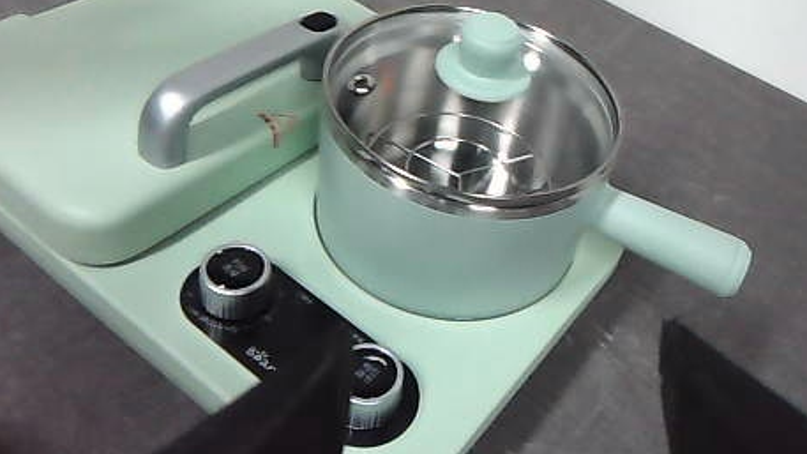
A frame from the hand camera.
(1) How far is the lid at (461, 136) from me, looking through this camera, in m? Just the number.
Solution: 0.469
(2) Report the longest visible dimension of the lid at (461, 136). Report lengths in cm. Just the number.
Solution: 15.2
